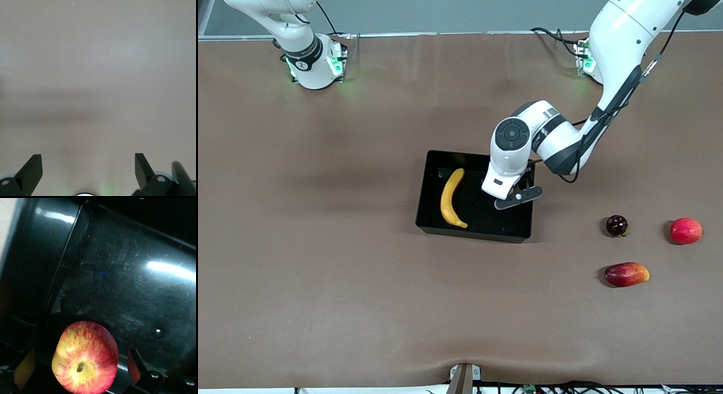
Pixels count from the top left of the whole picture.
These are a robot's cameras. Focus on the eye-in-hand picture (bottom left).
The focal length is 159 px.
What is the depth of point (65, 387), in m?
0.15
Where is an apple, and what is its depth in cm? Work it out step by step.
Position in the image: (86, 357)
Endpoints: (56, 348), (117, 369)
Apparent size = √((117 − 56)² + (369 − 348)²) = 65 px
Physical size ≈ 6.3 cm
Distance = focal length × physical size / apparent size = 159 × 6.3 / 65 = 15.4 cm
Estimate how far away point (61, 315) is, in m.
0.21
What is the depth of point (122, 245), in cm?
18.5
